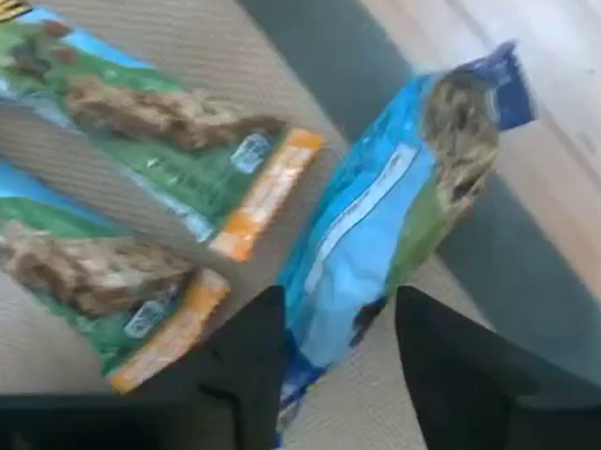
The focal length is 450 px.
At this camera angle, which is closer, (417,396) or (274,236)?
(417,396)

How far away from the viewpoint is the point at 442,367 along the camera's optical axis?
7.8cm

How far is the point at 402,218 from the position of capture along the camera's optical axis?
9.1cm

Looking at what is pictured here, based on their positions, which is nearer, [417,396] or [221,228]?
[417,396]

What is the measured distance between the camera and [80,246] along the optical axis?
0.126 metres

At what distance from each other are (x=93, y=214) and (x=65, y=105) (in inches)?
1.28

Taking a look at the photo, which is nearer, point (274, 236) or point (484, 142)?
point (484, 142)

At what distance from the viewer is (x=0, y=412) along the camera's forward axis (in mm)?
35

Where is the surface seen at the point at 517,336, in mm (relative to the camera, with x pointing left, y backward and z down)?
(-60, -124, 31)

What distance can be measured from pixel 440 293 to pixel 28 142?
137mm

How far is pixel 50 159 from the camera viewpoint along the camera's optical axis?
0.144m

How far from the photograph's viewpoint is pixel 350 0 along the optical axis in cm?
12.4

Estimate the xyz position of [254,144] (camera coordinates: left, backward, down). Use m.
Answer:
(0.012, -0.120, -0.021)

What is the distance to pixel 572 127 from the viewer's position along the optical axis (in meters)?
0.117

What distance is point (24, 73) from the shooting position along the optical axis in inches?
4.61

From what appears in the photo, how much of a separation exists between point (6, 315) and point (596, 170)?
0.623 ft

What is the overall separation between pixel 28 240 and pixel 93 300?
0.025m
